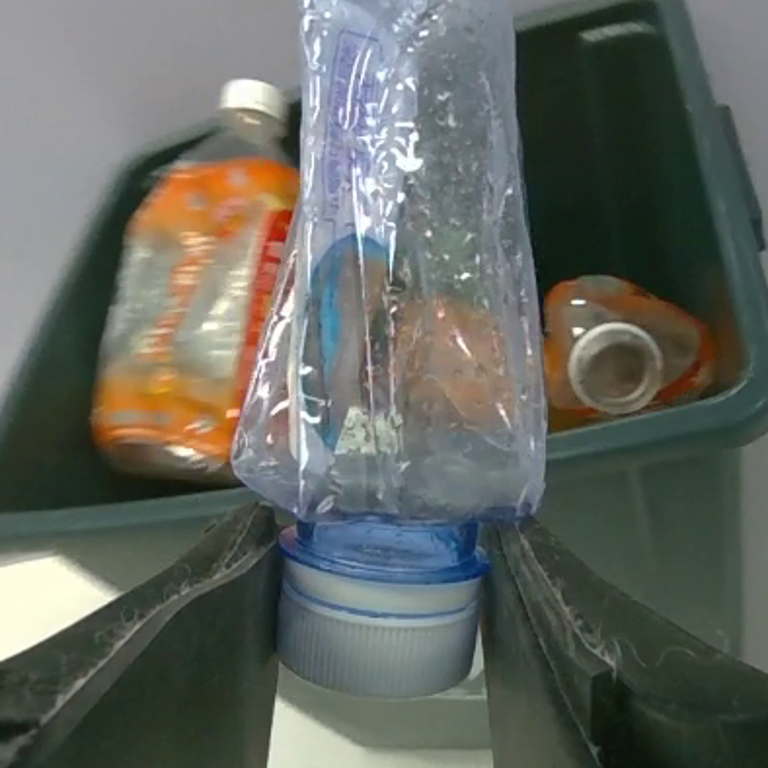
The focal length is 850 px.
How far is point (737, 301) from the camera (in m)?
0.261
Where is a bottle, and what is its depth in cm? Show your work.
Location: (205, 236)
Edges: (149, 474), (243, 80)
Apparent size = √((243 − 149)² + (474 − 80)²) = 405 px
Actual size ≈ 20.0 cm
Distance = focal length × actual size ÷ apparent size = 850 × 20.0 ÷ 405 = 42.0 cm
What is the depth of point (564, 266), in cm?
49.9
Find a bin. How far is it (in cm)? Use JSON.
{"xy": [636, 174], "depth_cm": 44.5}
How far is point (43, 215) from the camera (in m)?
0.524
